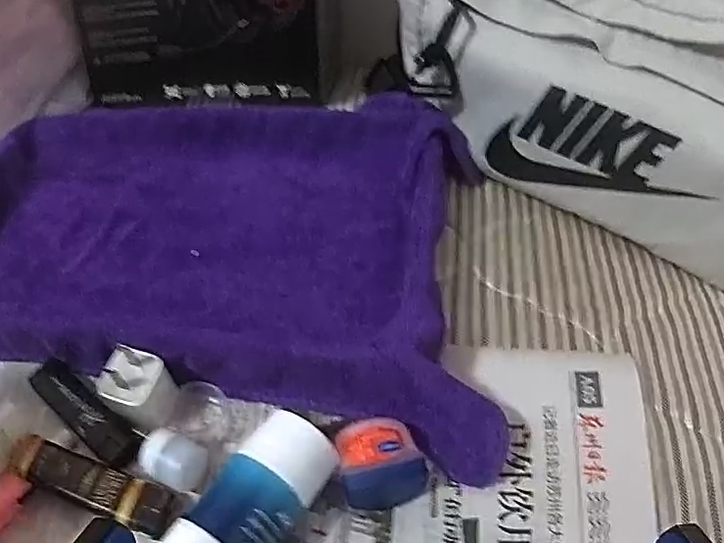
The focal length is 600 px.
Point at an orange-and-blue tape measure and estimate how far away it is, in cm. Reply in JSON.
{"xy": [379, 461], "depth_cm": 24.2}
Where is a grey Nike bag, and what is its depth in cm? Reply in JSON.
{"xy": [678, 98], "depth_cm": 28.3}
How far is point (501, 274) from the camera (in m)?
0.34
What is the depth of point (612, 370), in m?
0.29
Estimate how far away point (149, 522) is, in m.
0.23
